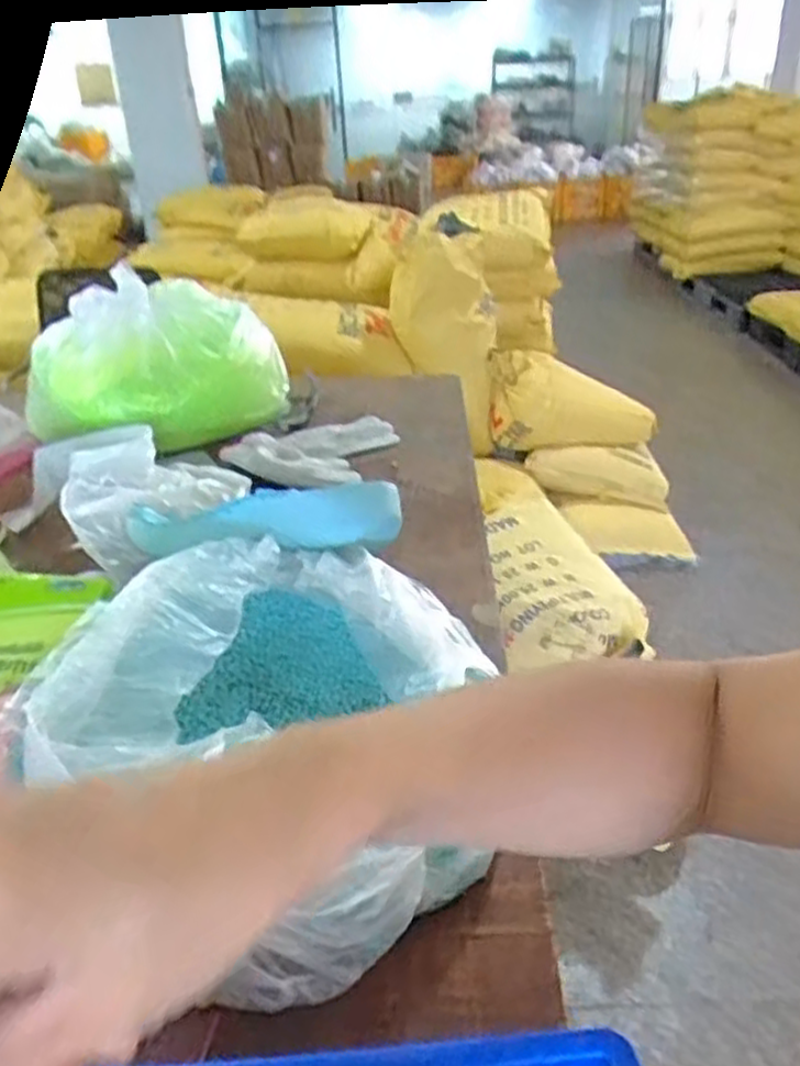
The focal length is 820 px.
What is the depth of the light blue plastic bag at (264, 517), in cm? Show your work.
Endpoints: (126, 527), (402, 513)
Physical size ≈ 24.9 cm
Size in pixels = sqrt((402 - 126)^2 + (527 - 513)^2) = 276 px
Depth = focal length * physical size / size in pixels = 820 * 24.9 / 276 = 74.0 cm
